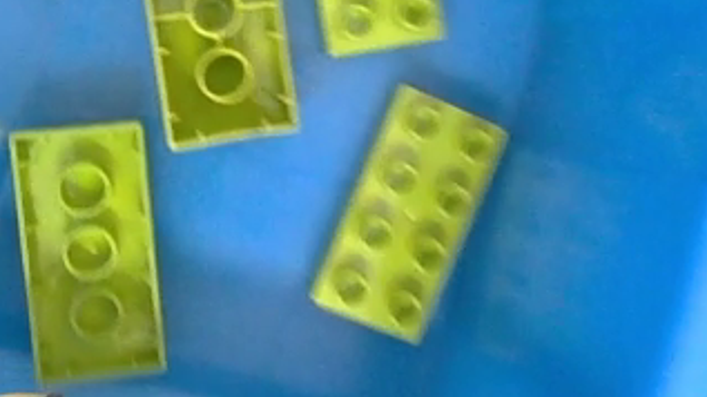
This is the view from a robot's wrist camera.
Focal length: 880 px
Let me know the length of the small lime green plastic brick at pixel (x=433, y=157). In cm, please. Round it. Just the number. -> 6
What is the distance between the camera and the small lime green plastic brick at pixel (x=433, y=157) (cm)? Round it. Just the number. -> 24
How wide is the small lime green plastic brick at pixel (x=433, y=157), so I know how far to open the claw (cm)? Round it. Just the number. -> 3
